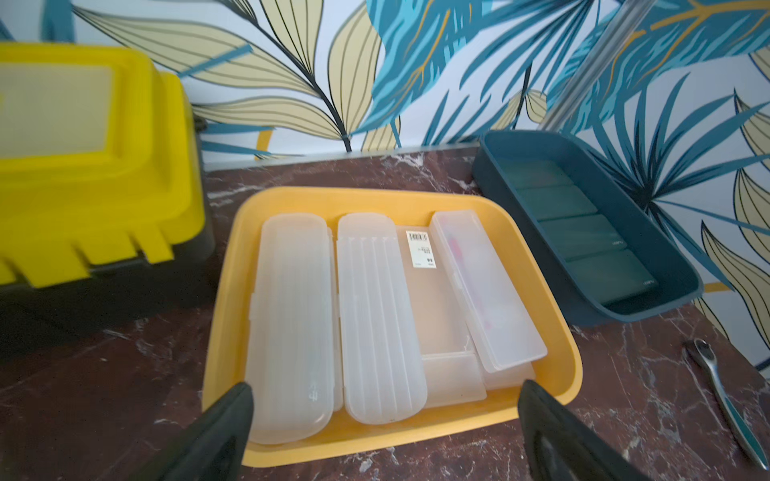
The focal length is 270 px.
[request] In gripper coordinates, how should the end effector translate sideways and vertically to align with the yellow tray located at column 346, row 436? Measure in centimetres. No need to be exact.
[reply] 3 centimetres left / 14 centimetres down
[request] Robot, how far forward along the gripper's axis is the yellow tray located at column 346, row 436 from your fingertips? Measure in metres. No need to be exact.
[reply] approximately 0.06 metres
